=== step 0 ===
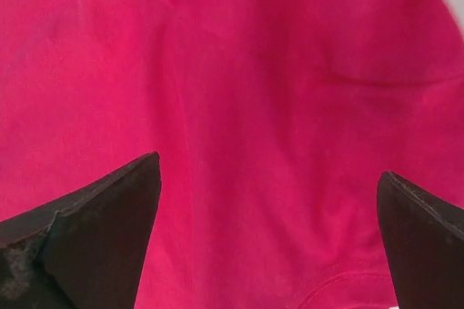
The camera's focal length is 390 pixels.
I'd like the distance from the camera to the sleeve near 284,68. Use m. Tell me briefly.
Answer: Roughly 0.218 meters from the viewpoint.
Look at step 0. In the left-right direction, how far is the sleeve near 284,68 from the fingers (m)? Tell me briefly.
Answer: Roughly 0.010 meters right for the sleeve near 284,68.
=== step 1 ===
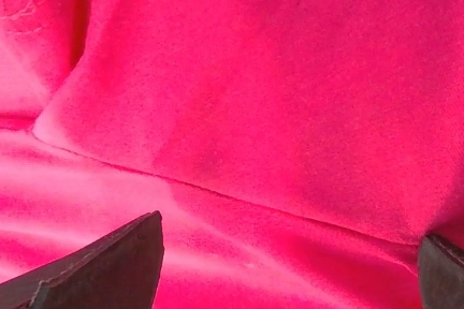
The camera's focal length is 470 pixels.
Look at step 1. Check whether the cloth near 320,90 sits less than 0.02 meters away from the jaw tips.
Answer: No
